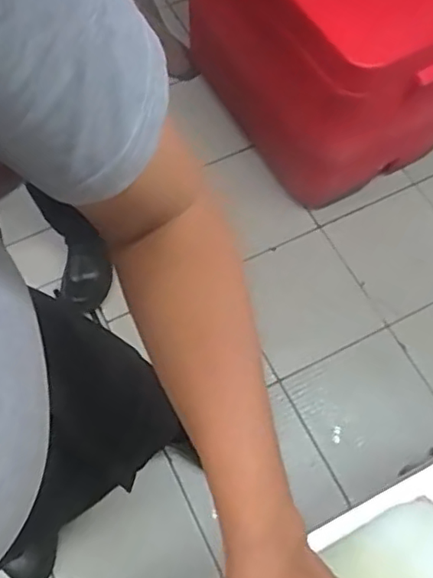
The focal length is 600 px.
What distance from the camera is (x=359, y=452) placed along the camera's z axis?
1.43 meters

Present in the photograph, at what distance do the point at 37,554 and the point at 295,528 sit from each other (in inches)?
41.62

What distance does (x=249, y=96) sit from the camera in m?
1.45

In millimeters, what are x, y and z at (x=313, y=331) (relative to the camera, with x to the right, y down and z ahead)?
(251, 106, 1624)

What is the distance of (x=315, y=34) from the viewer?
117.0 centimetres

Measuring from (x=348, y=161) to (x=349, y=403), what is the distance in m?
0.57

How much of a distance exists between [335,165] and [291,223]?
0.970 feet

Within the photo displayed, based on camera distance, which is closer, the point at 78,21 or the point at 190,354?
the point at 78,21

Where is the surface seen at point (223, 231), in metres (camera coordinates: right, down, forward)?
(0.004, -0.039, 0.393)

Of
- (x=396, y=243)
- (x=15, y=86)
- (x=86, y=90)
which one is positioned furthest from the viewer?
(x=396, y=243)

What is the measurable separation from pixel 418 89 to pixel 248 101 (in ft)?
1.33

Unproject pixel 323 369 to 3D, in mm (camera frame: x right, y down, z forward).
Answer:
(258, 189, 1511)

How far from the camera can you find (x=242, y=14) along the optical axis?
4.203ft

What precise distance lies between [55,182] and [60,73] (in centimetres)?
6.7

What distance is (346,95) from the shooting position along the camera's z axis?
122.0 cm

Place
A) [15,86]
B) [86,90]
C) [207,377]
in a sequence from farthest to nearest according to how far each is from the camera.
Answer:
[207,377]
[86,90]
[15,86]

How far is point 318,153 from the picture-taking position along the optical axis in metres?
1.39

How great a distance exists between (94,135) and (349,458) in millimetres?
1258

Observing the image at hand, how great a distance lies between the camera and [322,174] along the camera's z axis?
1.44 metres

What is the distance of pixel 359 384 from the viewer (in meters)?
1.50

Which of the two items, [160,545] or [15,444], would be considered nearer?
[15,444]

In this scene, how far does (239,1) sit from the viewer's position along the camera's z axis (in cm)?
127.1
